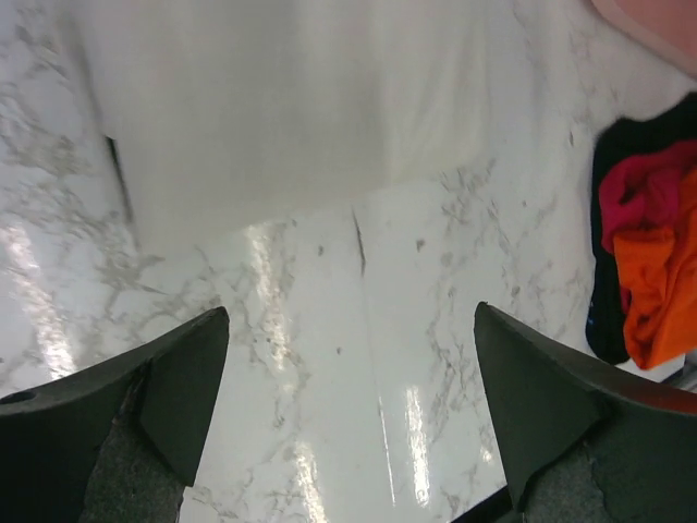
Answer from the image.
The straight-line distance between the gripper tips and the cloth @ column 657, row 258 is 38.5cm.
